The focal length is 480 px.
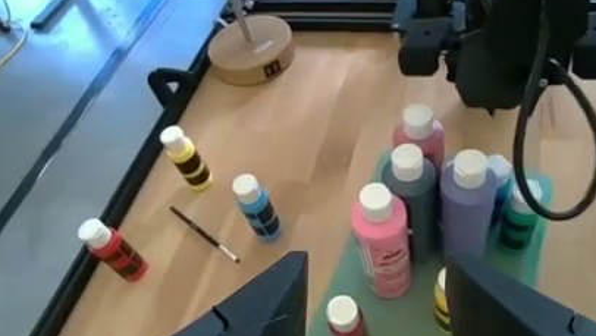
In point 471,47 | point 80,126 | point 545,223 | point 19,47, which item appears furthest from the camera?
point 19,47

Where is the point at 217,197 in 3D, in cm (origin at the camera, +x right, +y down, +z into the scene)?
(-10.6, 4.0, 64.4)

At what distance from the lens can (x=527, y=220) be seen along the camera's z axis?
449mm

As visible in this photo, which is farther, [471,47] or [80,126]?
[80,126]

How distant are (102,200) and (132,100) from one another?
0.55 m

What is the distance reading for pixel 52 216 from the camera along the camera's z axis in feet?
6.13

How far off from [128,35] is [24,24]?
0.74m

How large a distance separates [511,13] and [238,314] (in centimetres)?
27.4

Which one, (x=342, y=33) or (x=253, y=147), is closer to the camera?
(x=253, y=147)

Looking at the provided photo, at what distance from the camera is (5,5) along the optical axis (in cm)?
300.5

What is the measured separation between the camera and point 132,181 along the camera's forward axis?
0.68m

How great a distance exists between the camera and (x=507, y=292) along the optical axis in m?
0.08

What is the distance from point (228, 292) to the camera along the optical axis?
552 millimetres

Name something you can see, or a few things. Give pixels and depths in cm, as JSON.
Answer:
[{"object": "purple bottle", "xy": [467, 204], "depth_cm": 39.8}]

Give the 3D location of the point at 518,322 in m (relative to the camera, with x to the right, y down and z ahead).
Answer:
(0.033, 0.023, 0.068)

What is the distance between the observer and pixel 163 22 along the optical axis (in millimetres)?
2577

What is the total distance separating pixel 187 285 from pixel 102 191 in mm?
1458

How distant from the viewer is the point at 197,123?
0.74 m
